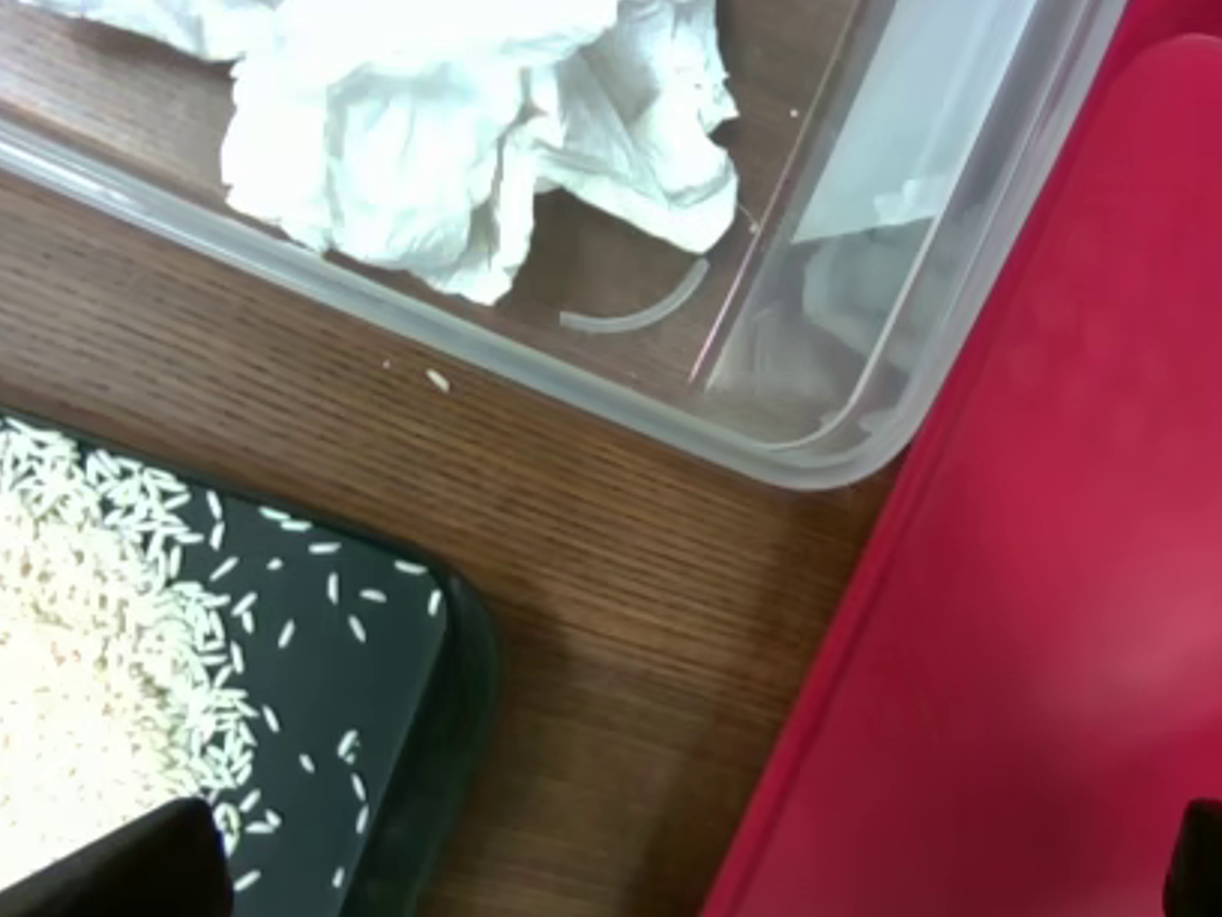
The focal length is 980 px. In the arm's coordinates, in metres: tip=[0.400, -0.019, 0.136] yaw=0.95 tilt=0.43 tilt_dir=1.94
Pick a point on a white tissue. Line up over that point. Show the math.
White tissue: pixel (453, 88)
Going straight down, the gripper lands at: (552, 588)
Offset right in the image ≈ -0.022 m
Offset up in the image ≈ 0.102 m
Image right, in the arm's axes = (cos(yaw), sin(yaw)) = (cos(0.95), sin(0.95)) = (0.582, 0.813)
Image up, in the arm's axes = (-sin(yaw), cos(yaw)) = (-0.813, 0.582)
Move = offset right × image right + offset up × image up = -0.022 × (0.582, 0.813) + 0.102 × (-0.813, 0.582) = (-0.096, 0.041) m
Goal = tip + move = (0.400, -0.019) + (-0.096, 0.041) = (0.304, 0.022) m
Length of the move = √((-0.096)² + 0.041²) = 0.104 m
Lined up before moving (within 0.02 m)? 0.104 ≥ 0.02, so no
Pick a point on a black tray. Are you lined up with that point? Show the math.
Black tray: pixel (399, 684)
Going straight down, the gripper lands at: (552, 588)
Offset right in the image ≈ -0.036 m
Offset up in the image ≈ -0.021 m
Image right, in the arm's axes = (cos(yaw), sin(yaw)) = (cos(0.95), sin(0.95)) = (0.582, 0.813)
Image up, in the arm's axes = (-sin(yaw), cos(yaw)) = (-0.813, 0.582)
Move = offset right × image right + offset up × image up = -0.036 × (0.582, 0.813) + (-0.021) × (-0.813, 0.582) = (-0.004, -0.041) m
Goal = tip + move = (0.400, -0.019) + (-0.004, -0.041) = (0.396, -0.060) m
Length of the move = √((-0.004)² + (-0.041)²) = 0.041 m
Lined up (within 0.02 m)? 0.041 ≥ 0.02, so no
